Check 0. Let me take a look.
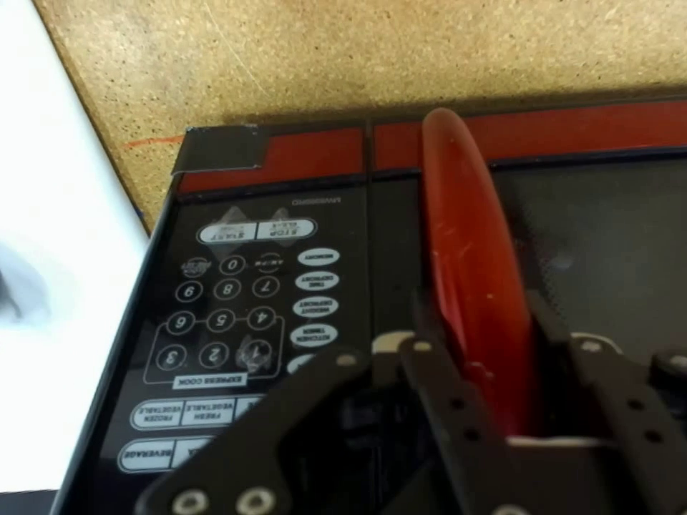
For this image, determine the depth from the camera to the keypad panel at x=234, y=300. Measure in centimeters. 21.0 cm.
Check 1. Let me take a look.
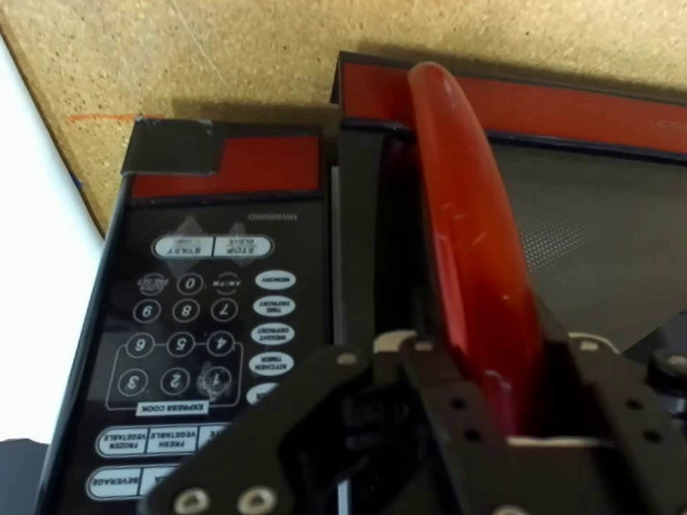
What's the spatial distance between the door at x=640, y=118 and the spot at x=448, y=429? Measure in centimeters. 26.3 cm.
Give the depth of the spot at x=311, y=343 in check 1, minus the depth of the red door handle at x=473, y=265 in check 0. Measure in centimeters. 6.2 cm.
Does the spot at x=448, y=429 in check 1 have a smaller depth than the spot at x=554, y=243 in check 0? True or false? True.
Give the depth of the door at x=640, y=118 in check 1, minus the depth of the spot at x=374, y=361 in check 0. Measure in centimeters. 15.3 cm.
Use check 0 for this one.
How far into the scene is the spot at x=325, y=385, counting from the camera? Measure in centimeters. 11.0 cm.
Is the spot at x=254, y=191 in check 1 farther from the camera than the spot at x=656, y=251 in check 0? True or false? True.
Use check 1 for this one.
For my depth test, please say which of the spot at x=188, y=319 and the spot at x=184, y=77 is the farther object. The spot at x=184, y=77.
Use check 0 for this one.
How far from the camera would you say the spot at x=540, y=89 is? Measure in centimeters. 29.3 cm.
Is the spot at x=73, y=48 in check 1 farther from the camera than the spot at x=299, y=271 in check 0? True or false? True.
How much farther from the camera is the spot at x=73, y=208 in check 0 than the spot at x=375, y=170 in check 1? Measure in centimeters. 14.1 cm.
